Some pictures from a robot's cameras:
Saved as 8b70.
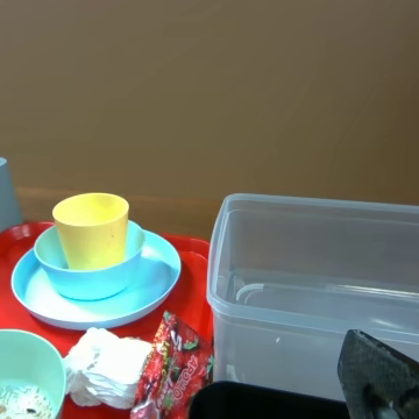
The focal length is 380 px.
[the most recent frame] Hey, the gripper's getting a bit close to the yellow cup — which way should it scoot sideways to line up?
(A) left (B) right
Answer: (A)
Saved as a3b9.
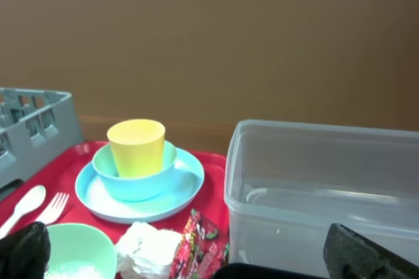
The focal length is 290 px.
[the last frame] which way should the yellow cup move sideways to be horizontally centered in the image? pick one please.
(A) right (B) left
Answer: (A)
